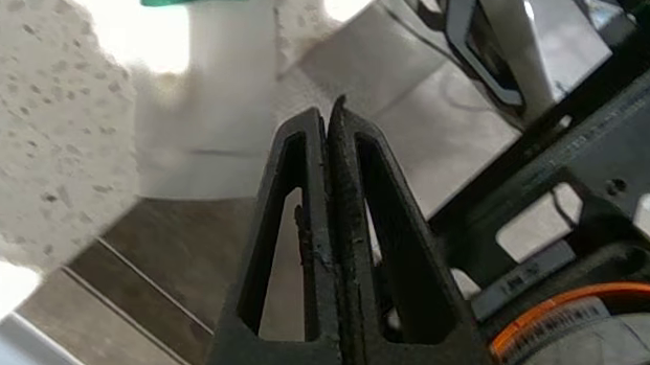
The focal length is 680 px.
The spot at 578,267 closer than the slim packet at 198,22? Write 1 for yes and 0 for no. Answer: 0
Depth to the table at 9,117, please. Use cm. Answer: 18.7 cm
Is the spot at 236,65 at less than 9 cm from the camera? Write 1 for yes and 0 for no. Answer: 0
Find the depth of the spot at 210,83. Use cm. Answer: 18.1 cm
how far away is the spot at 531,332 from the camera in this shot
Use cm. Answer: 23.2 cm
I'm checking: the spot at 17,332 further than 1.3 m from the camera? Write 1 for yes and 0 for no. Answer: 0
